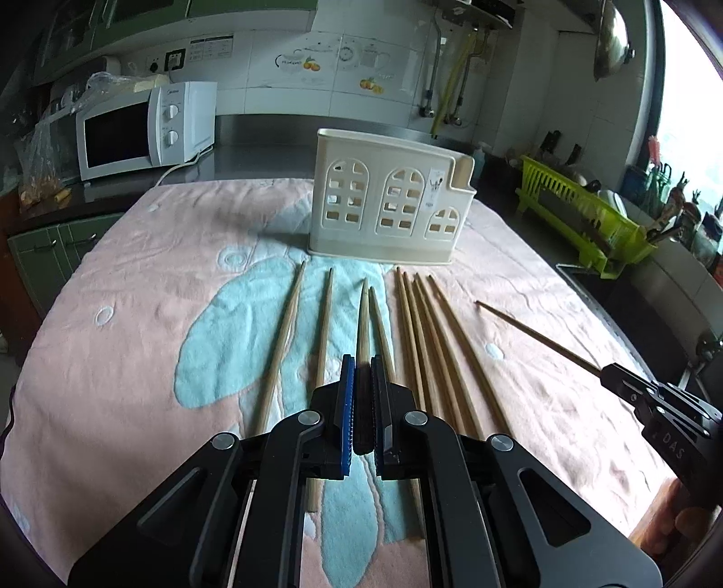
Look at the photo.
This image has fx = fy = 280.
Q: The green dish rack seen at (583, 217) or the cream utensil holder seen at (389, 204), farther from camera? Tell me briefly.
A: The green dish rack is more distant.
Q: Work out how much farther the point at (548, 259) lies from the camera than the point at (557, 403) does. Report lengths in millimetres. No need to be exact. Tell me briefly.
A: 315 millimetres behind.
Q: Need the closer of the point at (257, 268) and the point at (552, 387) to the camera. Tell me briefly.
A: Going with the point at (552, 387).
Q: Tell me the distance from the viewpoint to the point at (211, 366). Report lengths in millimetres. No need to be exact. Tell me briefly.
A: It's roughly 192 millimetres from the lens.
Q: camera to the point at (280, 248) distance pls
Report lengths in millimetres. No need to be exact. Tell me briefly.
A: I'd say 333 millimetres.
